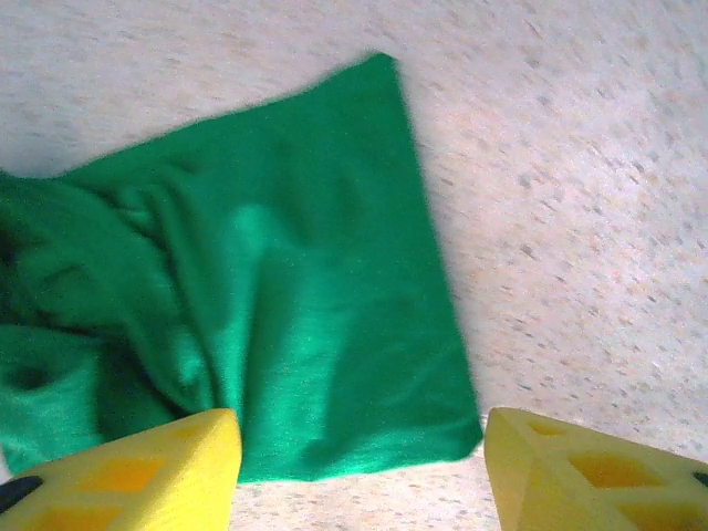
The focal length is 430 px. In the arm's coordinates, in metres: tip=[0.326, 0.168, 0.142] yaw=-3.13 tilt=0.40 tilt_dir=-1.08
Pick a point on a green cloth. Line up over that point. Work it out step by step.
Green cloth: at (241, 260)
Going straight down, the gripper lands at: (405, 321)
Error right in the image ≈ -0.066 m
Error up in the image ≈ 0.029 m
Image right, in the arm's axes = (cos(yaw), sin(yaw)) = (cos(-3.13), sin(-3.13)) = (-1.000, -0.012)
Image up, in the arm's axes = (-sin(yaw), cos(yaw)) = (0.012, -1.000)
Move = error right × image right + error up × image up = -0.066 × (-1.000, -0.012) + 0.029 × (0.012, -1.000) = (0.066, -0.028) m
Target = tip + move = (0.326, 0.168) + (0.066, -0.028) = (0.392, 0.140) m
Distance to move = √(0.066² + (-0.028)²) = 0.072 m
Already lined up (within 0.02 m)? 0.072 ≥ 0.02, so no
